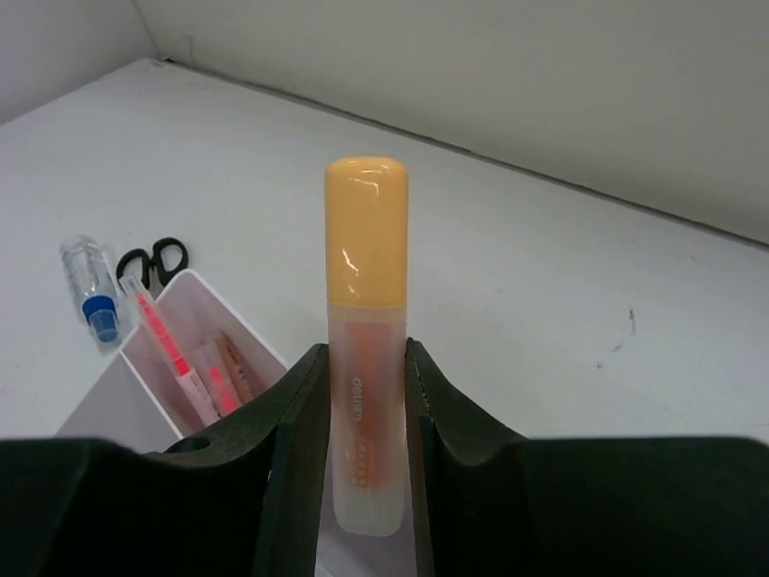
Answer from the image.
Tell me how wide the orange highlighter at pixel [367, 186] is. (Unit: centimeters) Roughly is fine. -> 2cm
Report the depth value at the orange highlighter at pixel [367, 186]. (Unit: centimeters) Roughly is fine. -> 13cm
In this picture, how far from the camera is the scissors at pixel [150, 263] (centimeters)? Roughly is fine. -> 43cm
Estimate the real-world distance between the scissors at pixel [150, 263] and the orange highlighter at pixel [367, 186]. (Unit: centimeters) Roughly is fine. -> 37cm
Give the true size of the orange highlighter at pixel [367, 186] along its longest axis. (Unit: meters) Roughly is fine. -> 0.11m
